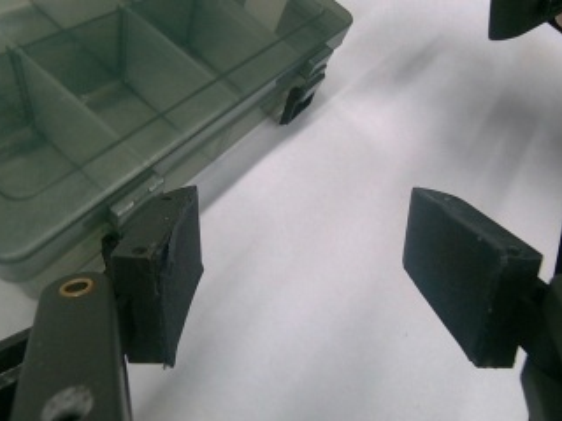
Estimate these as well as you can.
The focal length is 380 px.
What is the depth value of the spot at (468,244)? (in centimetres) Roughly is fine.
Approx. 8 cm.

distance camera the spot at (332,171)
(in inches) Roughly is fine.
Approx. 8 in.

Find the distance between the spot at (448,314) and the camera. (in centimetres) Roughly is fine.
Approx. 9 cm.

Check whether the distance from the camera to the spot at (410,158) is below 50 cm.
Yes.

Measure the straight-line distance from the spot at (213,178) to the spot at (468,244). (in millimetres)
Approx. 124 mm.

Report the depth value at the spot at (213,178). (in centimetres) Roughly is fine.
Approx. 18 cm.

